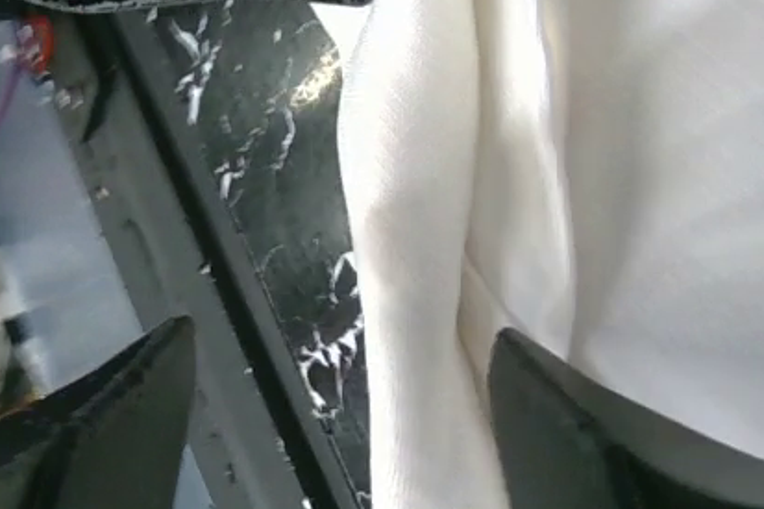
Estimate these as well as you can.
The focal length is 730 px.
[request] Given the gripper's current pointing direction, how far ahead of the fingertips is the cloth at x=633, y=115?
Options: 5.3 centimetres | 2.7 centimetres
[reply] 2.7 centimetres
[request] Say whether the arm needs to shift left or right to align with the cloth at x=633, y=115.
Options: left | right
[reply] right
